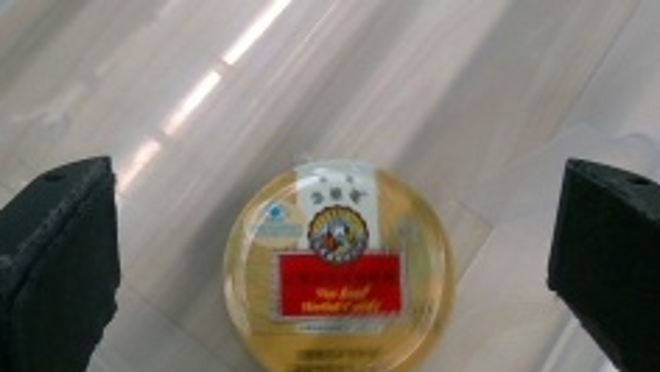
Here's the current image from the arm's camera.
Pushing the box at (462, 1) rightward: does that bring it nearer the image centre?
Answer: No.
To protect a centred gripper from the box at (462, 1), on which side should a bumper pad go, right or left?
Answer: Right.
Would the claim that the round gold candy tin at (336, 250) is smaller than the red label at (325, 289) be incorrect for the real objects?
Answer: Yes.
